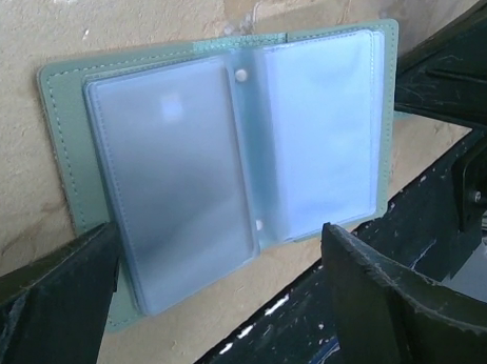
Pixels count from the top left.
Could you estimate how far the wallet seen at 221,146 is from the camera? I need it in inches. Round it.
7

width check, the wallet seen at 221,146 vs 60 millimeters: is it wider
Yes

